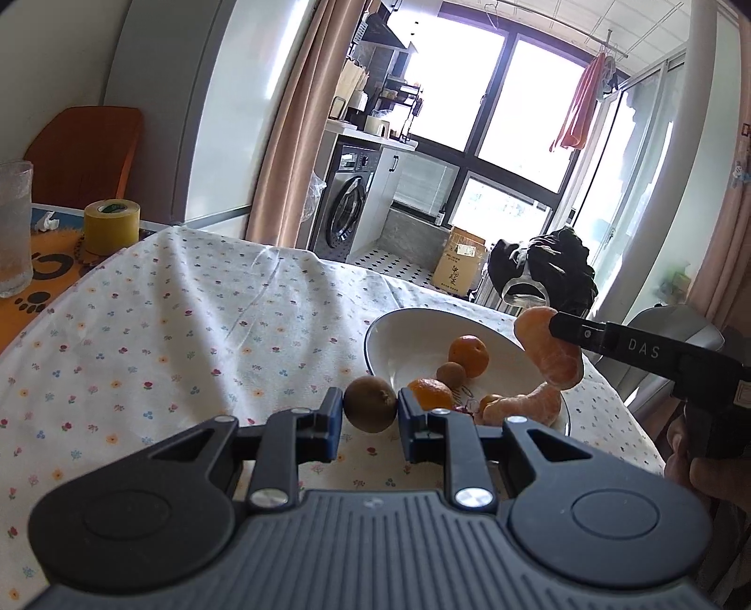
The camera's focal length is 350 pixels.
- For a two-finger grasp, how wide is the big orange near [468, 350]?
- about 42 mm
- how far apart the big orange near [468, 350] and the brownish-yellow round fruit near [369, 397]
- about 213 mm
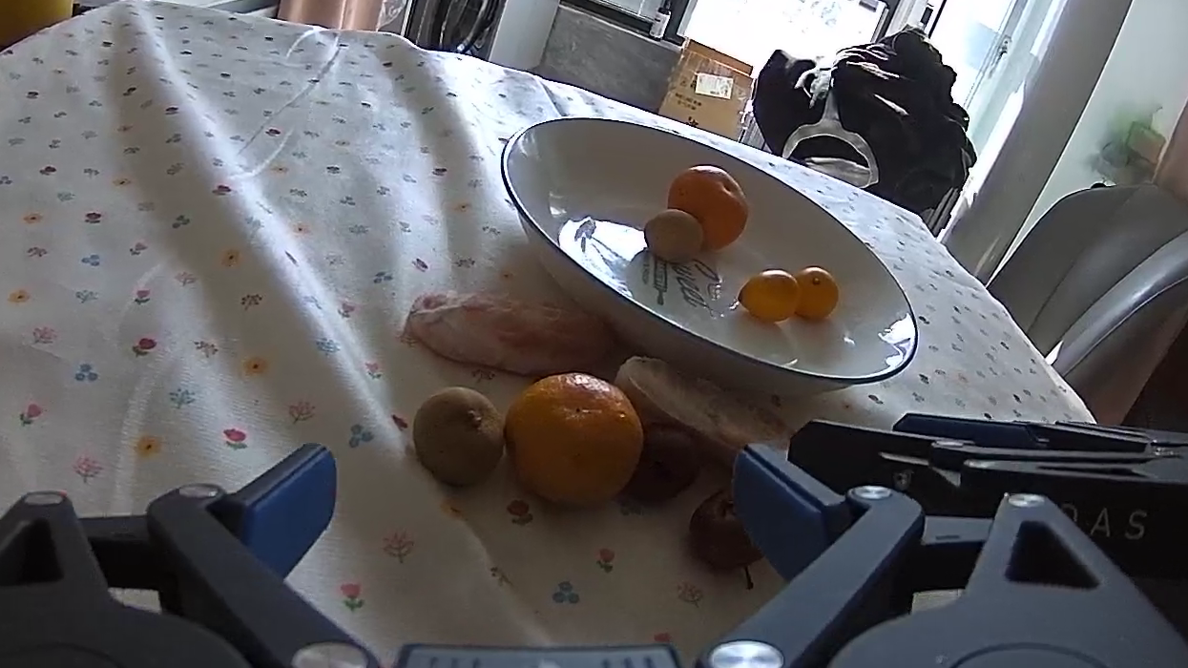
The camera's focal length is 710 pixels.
- For a two-finger grasp, how wide is the kiwi near [458, 430]?
- about 25 mm
- how far apart the kiwi near [458, 430] and the white plate near [585, 180]
- about 193 mm
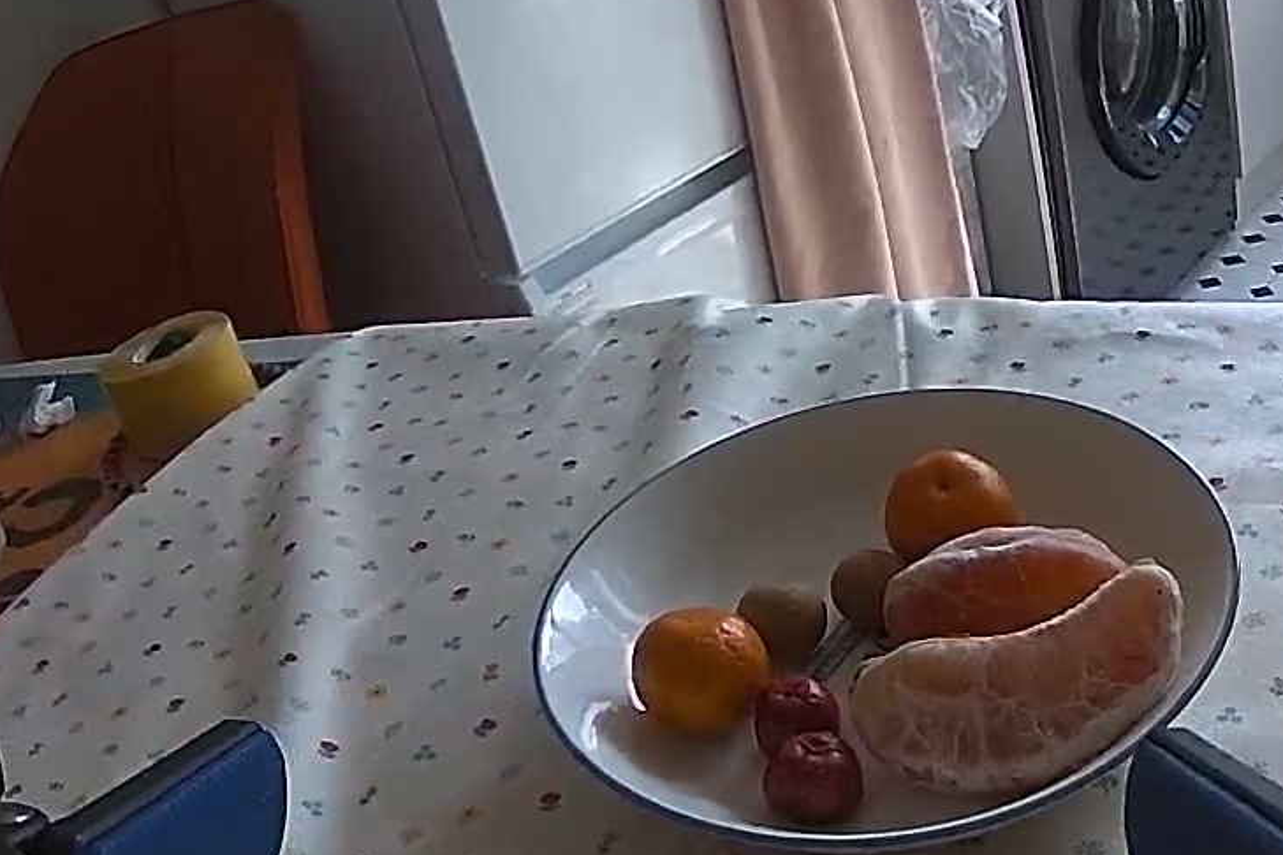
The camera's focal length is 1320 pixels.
- how far apart the large peeled citrus segment near [1026, 706] and the fruit bowl near [782, 500]
- about 144 mm
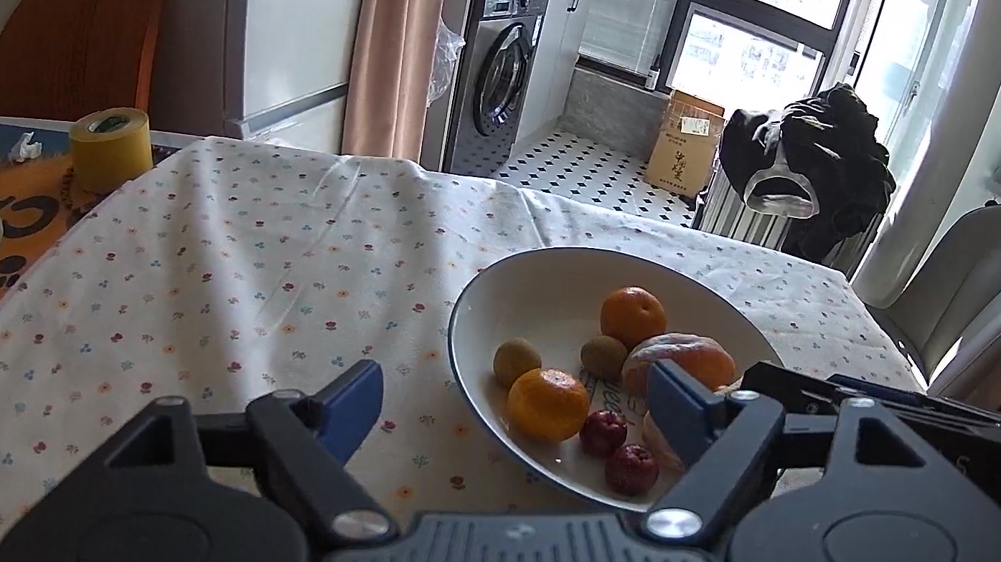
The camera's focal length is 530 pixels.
- how far apart the small tan round fruit near [604, 357] and the big orange near [549, 406]
- about 65 mm
